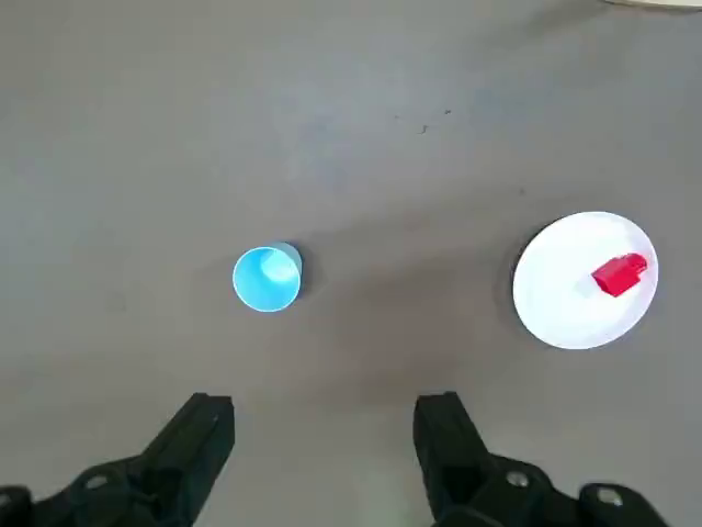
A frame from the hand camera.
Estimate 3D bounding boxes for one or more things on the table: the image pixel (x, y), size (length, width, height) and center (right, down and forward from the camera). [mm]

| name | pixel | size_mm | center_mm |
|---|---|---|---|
| blue cup | [268, 279] | [85, 79, 57] | [-95, 15, 532] |

